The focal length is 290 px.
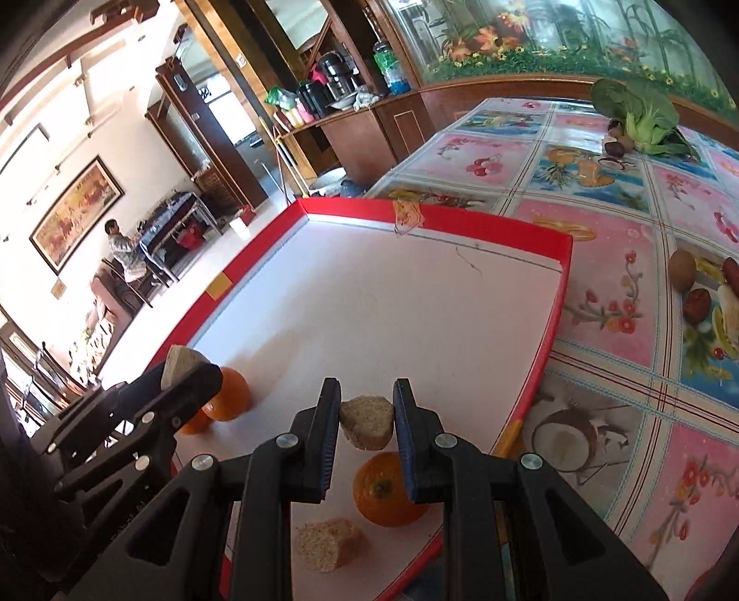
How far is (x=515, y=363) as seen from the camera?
4.82 inches

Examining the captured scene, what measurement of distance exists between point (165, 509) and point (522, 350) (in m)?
0.15

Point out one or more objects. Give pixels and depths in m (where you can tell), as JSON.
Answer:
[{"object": "smaller tan chunk", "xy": [367, 421], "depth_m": 0.105}, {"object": "floral tablecloth", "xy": [623, 416]}, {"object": "leafy green vegetable", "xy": [642, 115]}, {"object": "red-rimmed white tray", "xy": [561, 277]}]

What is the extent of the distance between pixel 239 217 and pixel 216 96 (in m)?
2.90

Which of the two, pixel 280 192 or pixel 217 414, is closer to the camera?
pixel 217 414

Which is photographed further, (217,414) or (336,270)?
(336,270)

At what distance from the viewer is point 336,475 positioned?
0.12 m

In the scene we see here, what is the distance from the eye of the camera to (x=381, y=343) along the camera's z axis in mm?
159

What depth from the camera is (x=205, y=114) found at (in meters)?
2.30

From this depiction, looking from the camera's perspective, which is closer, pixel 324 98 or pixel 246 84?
pixel 324 98

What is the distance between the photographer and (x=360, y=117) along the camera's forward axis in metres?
1.12

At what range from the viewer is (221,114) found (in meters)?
3.42

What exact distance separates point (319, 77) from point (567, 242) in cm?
180.6

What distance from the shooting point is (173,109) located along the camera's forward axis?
2510 mm

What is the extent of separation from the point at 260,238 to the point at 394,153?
1237mm

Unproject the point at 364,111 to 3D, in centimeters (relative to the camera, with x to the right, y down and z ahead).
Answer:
(-0.8, -93.1, 108.0)

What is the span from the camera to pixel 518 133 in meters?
0.28

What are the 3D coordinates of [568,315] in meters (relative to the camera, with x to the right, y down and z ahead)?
(0.110, 0.002, 0.127)
